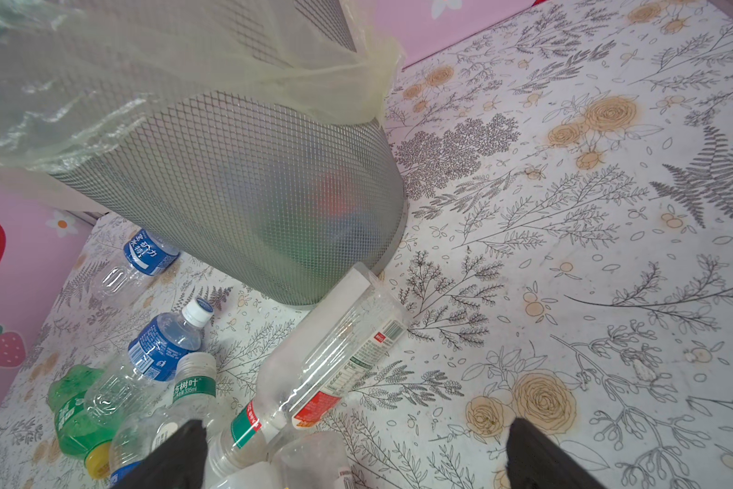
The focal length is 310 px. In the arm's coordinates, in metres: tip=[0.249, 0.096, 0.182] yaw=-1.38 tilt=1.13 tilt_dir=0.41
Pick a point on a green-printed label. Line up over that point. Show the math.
Green-printed label: at (197, 385)
Where the gripper would land: (456, 468)
Offset right in the picture ≈ -0.245 m
Offset up in the picture ≈ 0.076 m
Picture right, in the arm's axes = (cos(yaw), sin(yaw)) = (cos(-1.38), sin(-1.38)) = (0.190, -0.982)
Picture up, in the arm's axes = (-sin(yaw), cos(yaw)) = (0.982, 0.190)
Move = offset right × picture right + offset up × picture up = -0.245 × (0.190, -0.982) + 0.076 × (0.982, 0.190) = (0.028, 0.255) m
New position = tip + move = (0.249, 0.096) + (0.028, 0.255) = (0.277, 0.351) m
Distance to move = √(0.028² + 0.255²) = 0.257 m
Lined up before moving (within 0.02 m)? 0.257 ≥ 0.02, so no
